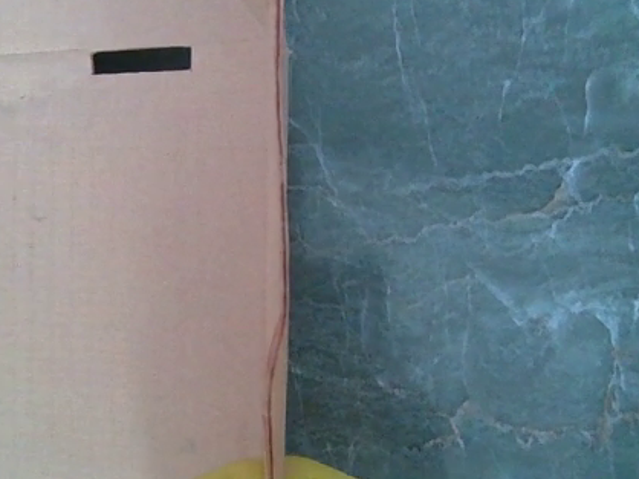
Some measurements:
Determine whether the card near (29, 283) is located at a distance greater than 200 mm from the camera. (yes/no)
No
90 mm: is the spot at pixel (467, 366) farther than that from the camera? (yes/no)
Yes
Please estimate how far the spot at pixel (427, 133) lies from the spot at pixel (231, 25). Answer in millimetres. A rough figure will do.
48 mm
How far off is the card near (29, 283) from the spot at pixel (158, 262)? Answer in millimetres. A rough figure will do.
28 mm
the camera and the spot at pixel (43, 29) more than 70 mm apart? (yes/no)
Yes
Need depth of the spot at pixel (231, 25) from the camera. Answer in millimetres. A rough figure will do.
117 mm
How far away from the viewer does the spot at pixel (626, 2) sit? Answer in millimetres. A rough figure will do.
138 mm
